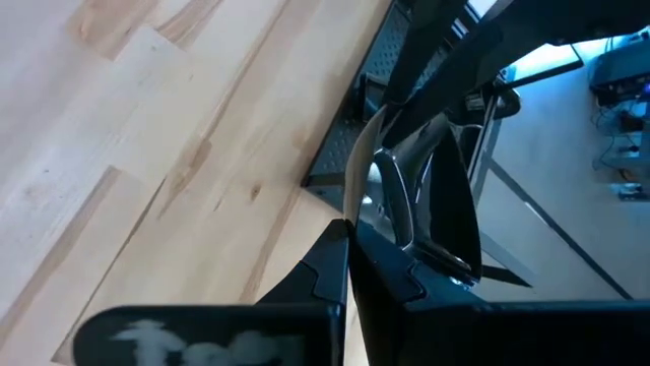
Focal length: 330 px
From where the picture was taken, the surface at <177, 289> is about 0.31 m away.
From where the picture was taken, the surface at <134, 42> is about 0.30 m away.
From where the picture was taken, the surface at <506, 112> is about 0.58 m away.
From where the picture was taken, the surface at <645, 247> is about 3.25 m away.
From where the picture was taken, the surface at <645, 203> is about 3.36 m away.
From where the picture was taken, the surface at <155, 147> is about 0.30 m away.
